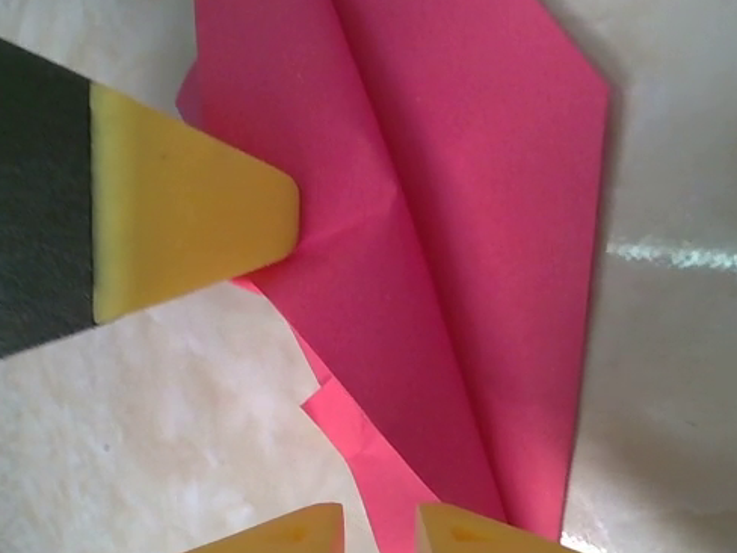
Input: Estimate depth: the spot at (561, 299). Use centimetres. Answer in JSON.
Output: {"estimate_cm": 10.5}
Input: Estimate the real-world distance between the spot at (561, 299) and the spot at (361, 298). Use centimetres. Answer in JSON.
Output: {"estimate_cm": 3.6}
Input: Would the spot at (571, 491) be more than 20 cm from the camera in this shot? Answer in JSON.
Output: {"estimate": false}
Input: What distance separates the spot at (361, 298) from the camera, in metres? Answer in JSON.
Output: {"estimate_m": 0.113}
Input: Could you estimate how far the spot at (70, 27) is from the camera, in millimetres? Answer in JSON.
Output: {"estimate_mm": 243}
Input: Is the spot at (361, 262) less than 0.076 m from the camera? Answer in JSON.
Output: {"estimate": false}
